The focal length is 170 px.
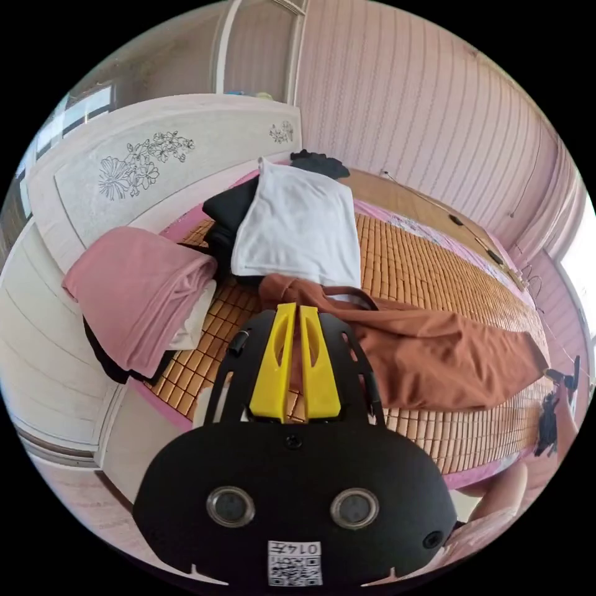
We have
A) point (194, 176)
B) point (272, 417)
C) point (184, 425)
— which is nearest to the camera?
point (272, 417)

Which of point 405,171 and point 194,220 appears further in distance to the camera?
point 405,171

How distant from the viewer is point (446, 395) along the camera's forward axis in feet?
0.750

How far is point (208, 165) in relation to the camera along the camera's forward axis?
558mm

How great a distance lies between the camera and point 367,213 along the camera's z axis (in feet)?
2.194

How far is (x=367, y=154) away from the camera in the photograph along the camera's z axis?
1.094 metres

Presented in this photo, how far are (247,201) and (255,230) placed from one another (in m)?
0.085

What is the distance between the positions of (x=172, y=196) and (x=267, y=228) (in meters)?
0.592

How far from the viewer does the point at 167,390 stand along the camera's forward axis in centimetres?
23.8

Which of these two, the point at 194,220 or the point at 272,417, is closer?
the point at 272,417

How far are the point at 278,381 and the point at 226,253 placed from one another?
253 mm

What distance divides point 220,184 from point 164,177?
30.7 cm

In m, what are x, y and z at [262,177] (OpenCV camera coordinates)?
(-0.075, -0.256, 0.296)

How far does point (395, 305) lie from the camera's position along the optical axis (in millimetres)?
353

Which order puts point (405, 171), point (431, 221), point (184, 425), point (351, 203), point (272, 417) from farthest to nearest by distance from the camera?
point (405, 171) → point (431, 221) → point (351, 203) → point (184, 425) → point (272, 417)

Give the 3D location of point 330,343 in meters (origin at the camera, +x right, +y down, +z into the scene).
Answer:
(0.016, 0.020, 0.089)

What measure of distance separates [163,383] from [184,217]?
2.064 ft

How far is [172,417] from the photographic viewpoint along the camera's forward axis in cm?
21.7

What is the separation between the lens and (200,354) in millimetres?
287

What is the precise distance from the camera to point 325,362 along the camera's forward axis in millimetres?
79

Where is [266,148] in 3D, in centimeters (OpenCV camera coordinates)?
(-20.6, -94.8, 79.9)

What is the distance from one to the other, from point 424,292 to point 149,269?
0.650 metres

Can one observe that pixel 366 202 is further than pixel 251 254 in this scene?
Yes
